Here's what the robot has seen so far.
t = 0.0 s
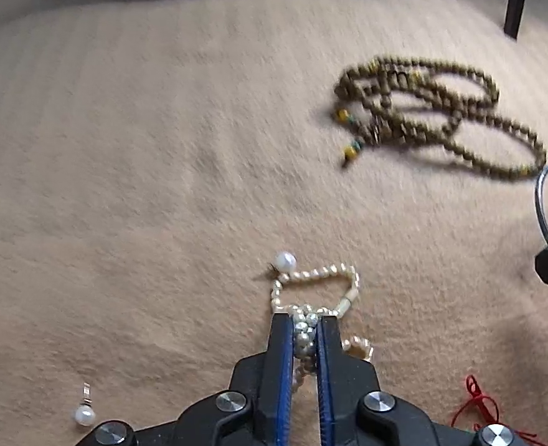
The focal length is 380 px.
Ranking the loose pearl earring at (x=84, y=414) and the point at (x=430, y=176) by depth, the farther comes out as the point at (x=430, y=176).
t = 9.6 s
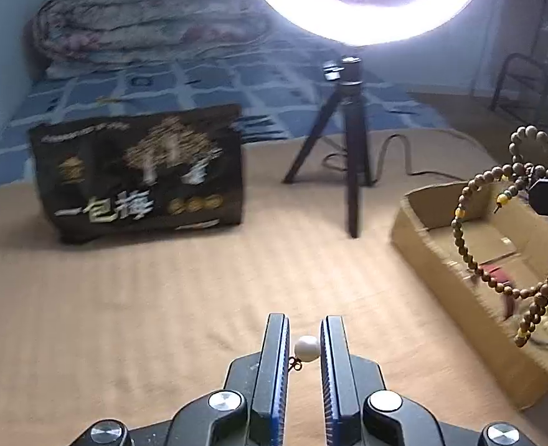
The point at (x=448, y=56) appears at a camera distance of 72.6 inches.
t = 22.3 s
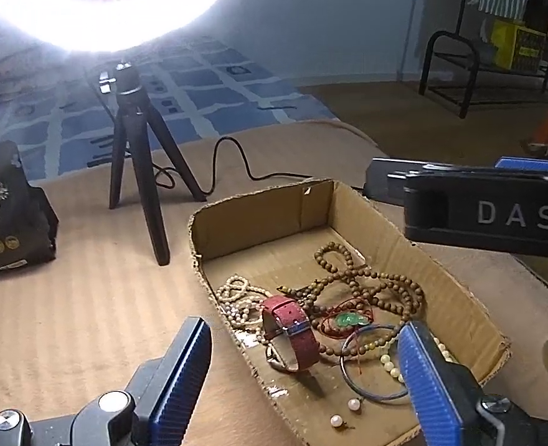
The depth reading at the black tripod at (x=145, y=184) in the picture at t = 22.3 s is 14.7 inches.
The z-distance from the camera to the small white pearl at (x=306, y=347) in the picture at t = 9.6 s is 4.6 inches.
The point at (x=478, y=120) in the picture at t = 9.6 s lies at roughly 67.3 inches from the camera.
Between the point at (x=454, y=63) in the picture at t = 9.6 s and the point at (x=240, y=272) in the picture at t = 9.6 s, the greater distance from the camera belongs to the point at (x=454, y=63) in the picture at t = 9.6 s.
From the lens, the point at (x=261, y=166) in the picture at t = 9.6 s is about 22.0 inches away.
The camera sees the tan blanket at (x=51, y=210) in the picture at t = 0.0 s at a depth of 6.8 inches.
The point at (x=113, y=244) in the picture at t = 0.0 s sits 6.5 inches from the camera.
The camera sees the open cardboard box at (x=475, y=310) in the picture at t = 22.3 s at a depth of 10.6 inches.
